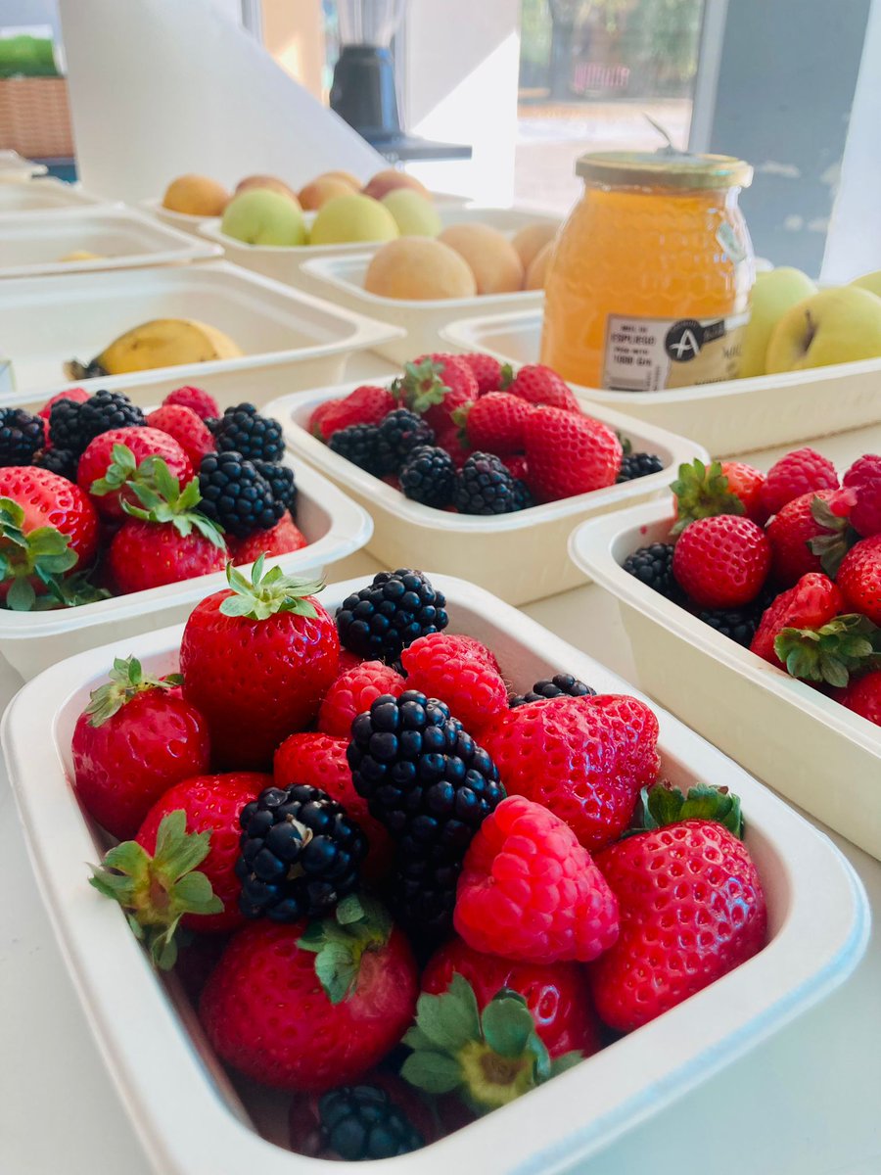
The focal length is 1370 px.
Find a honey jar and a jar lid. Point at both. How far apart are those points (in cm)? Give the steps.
Honey jar: pixel (650, 272), depth ≈ 70.9 cm
Jar lid: pixel (663, 169), depth ≈ 69.6 cm
Difference in the image plane ≈ 5.0 cm
Depth difference = 70.9 − 69.6 = 1.3 cm
Distance = √(difference in the image plane² + depth difference²) = √(5.0² + 1.3²) = 5.2 cm
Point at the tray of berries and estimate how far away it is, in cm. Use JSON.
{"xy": [481, 466], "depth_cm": 60.0}
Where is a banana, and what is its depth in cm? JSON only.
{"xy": [157, 349], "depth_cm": 79.9}
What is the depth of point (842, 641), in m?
0.495
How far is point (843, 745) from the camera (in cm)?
47.9
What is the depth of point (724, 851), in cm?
42.0
